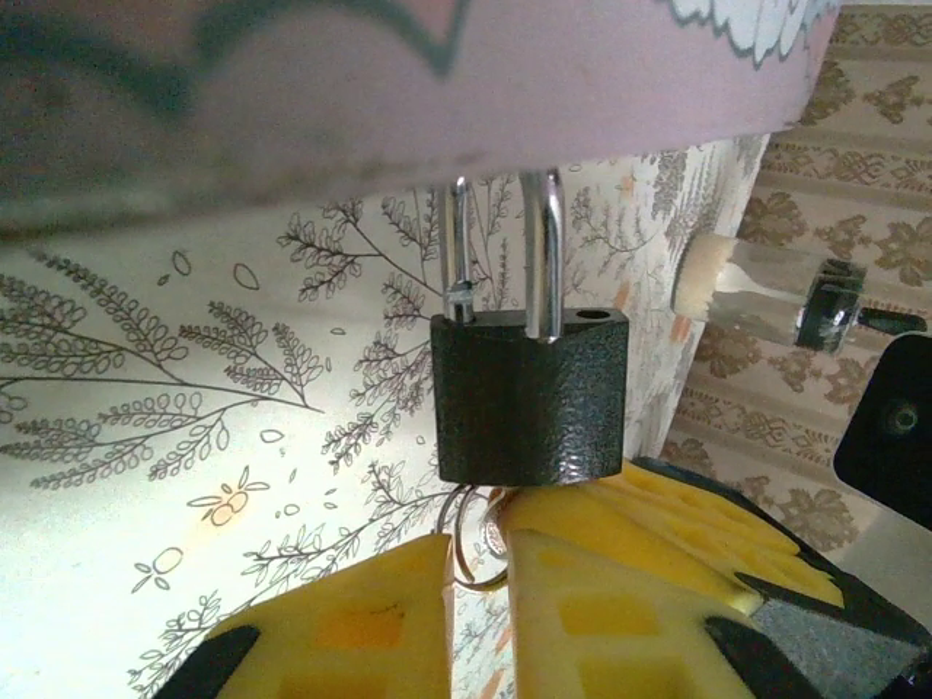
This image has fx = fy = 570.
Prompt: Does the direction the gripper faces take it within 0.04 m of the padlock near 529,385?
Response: Yes

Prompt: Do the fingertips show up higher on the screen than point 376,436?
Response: No

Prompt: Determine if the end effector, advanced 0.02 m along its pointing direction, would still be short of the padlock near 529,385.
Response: No

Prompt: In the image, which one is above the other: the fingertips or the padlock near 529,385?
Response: The padlock near 529,385

